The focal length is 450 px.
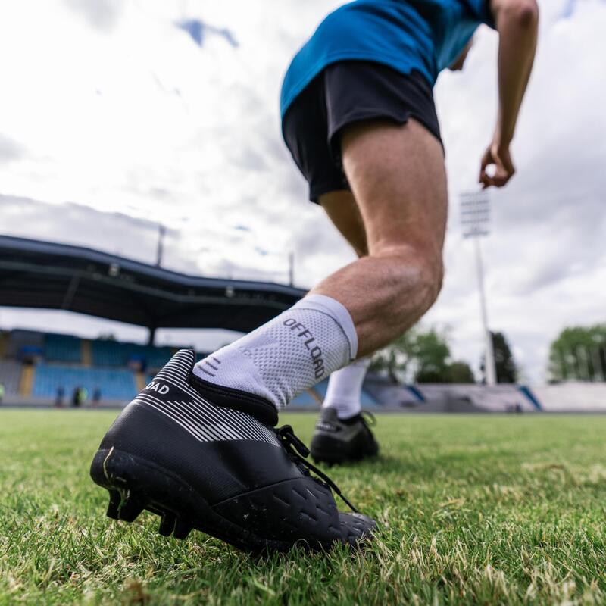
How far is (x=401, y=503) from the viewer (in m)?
1.10

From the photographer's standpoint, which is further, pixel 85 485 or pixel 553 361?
pixel 553 361

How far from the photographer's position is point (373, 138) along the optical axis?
105cm

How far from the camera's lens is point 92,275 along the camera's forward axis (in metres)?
19.9

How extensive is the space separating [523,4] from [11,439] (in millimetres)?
4187

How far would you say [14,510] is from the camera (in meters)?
1.02

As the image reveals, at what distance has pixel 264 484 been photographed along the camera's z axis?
676 millimetres

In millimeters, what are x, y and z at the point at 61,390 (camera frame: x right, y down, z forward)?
(-10867, 3941, 20297)

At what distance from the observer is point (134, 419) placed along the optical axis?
66cm

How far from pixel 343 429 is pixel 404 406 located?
1162 inches

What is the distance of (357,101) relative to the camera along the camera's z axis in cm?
106

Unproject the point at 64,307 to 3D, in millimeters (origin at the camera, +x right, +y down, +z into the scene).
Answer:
(-13797, 284, 26016)

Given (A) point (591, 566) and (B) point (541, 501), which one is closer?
(A) point (591, 566)

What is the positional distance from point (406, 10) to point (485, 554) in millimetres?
1269

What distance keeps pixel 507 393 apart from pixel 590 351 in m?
27.6

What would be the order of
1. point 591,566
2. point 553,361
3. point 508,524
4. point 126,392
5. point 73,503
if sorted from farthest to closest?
point 553,361 → point 126,392 → point 73,503 → point 508,524 → point 591,566

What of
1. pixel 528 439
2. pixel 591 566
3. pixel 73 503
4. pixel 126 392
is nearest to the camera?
pixel 591 566

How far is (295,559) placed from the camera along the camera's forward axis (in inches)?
25.8

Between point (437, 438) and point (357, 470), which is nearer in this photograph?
point (357, 470)

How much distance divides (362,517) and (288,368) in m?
0.33

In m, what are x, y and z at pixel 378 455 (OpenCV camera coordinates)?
(0.35, 0.71, 2.10)

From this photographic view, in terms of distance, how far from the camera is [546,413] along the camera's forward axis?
2650cm

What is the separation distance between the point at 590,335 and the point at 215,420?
62.0 m
